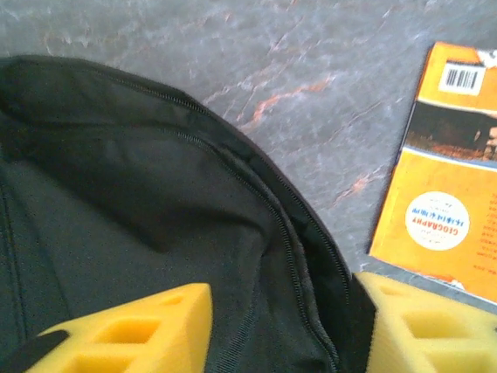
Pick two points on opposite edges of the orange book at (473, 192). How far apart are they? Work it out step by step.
Real size ≈ 21.9 cm
Endpoints: (463, 290), (488, 50)
Size in pixels = √((488 - 463)² + (290 - 50)²) = 241 px
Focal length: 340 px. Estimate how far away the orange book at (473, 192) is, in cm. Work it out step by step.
Distance from the camera = focal length · real size / size in pixels = 340 · 21.9 / 241 = 30.9 cm
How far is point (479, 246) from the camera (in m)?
0.280
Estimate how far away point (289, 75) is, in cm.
32.1
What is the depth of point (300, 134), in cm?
31.5
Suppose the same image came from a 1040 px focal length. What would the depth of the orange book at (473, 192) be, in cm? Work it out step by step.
Distance from the camera = focal length · real size / size in pixels = 1040 · 21.9 / 241 = 94.5 cm
